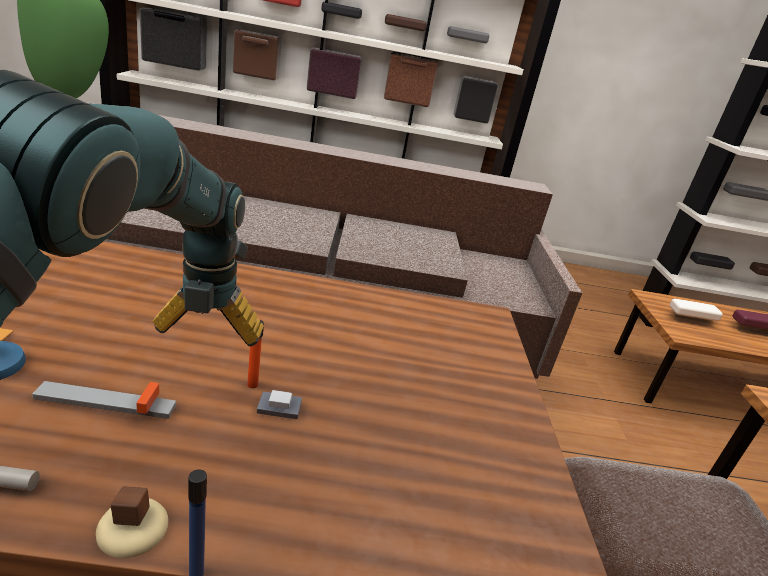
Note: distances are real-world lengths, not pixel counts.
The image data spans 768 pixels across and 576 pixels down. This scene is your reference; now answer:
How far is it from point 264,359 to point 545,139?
314.3 cm

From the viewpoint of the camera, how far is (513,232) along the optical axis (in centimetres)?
250.8

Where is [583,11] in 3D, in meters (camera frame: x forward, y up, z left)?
(3.290, 1.707, -1.232)

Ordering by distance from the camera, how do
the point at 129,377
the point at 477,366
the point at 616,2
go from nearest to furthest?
1. the point at 129,377
2. the point at 477,366
3. the point at 616,2

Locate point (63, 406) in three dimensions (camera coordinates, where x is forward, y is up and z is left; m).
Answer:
(0.865, -0.192, 0.520)

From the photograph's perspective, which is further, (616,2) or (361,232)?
(616,2)

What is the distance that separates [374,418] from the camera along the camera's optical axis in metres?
0.967

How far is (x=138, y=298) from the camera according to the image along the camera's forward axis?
1.176m

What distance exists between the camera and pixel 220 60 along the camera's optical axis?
2.896 m

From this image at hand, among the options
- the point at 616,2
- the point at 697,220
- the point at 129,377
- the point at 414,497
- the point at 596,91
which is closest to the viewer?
the point at 414,497

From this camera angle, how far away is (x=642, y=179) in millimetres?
3767

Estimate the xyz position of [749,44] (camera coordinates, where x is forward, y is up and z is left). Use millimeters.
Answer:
(3352, 1532, -2299)

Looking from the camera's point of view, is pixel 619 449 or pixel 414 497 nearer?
pixel 414 497

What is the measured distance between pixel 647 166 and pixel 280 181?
2.678 m

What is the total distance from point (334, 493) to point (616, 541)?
1030 millimetres

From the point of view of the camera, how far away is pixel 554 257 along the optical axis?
228.1cm

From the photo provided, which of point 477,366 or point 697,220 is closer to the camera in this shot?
point 477,366

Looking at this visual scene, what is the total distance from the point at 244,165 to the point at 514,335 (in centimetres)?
158.1

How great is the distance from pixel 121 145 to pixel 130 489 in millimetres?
521

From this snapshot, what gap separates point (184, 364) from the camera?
100.8cm

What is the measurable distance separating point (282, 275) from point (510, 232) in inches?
56.43

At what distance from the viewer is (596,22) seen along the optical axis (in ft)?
10.880

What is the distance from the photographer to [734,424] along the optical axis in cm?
250.6
